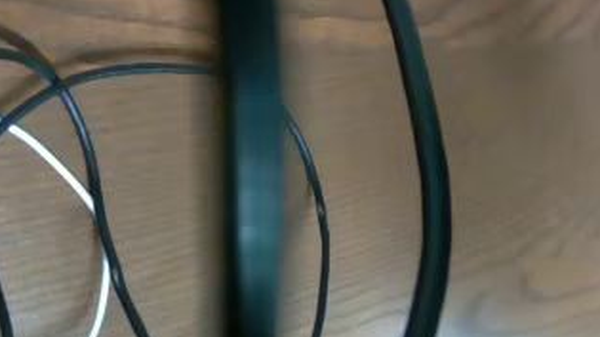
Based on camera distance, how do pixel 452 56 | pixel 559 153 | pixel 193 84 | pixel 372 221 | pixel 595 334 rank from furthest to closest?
pixel 595 334 > pixel 559 153 > pixel 452 56 > pixel 372 221 > pixel 193 84

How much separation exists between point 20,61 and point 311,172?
6.72 inches

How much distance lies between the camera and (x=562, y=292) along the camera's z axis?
1.877ft

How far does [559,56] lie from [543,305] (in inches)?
8.12

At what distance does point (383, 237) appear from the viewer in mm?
405

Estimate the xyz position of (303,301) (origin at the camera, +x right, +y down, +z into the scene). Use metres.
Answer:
(0.001, 0.078, 0.360)

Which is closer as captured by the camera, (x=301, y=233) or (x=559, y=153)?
(x=301, y=233)

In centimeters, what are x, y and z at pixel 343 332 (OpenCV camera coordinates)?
(2.6, 10.2, 38.3)

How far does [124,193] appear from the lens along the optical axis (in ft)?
0.916

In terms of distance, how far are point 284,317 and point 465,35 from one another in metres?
0.235

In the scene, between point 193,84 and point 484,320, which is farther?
point 484,320

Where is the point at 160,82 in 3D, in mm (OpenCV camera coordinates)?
(-66, -40, 291)

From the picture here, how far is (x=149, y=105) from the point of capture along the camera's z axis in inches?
11.31

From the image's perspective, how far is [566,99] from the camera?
55.3 cm

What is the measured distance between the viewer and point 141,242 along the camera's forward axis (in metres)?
0.286

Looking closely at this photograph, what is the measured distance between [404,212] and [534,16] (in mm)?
201

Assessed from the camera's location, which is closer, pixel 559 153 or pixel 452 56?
pixel 452 56

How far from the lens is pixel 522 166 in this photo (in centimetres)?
51.4

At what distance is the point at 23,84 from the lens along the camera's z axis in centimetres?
24.7

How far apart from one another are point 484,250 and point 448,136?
9.9 cm

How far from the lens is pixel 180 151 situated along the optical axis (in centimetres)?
29.9

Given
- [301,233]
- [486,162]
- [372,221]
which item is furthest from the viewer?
[486,162]

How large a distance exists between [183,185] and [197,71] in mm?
56
